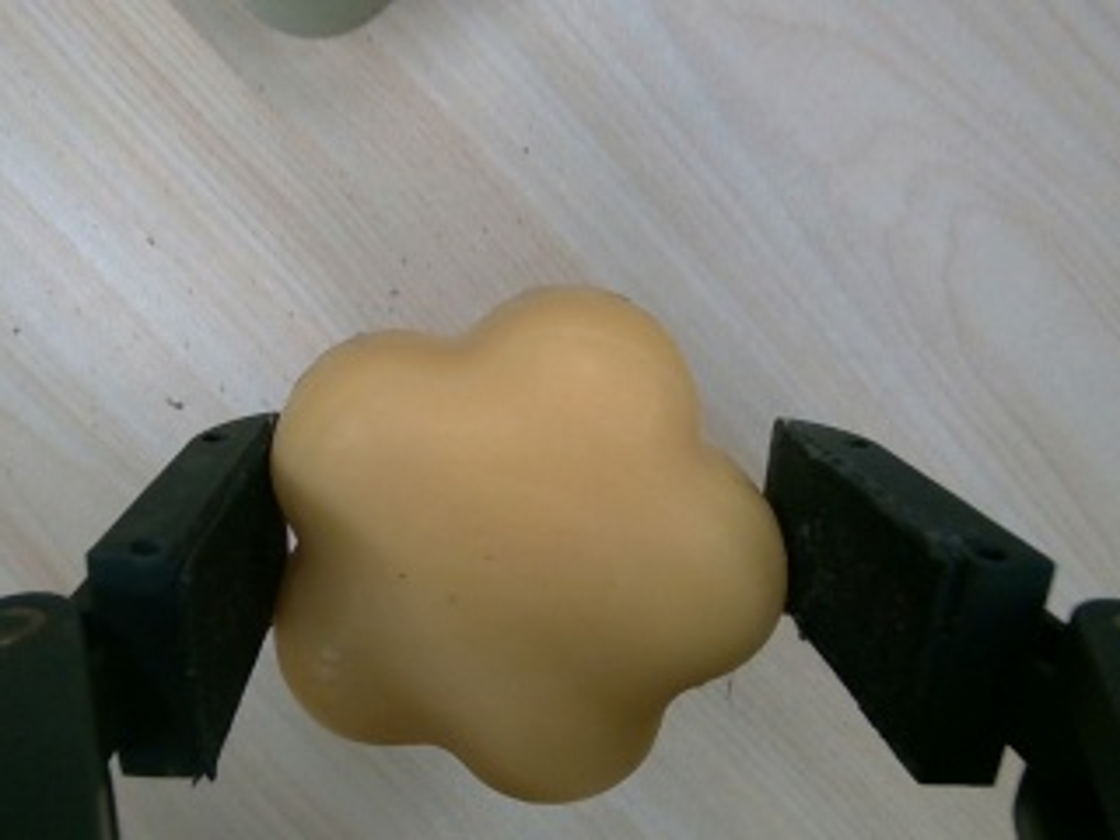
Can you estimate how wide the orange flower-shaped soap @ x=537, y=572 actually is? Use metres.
~0.053 metres.
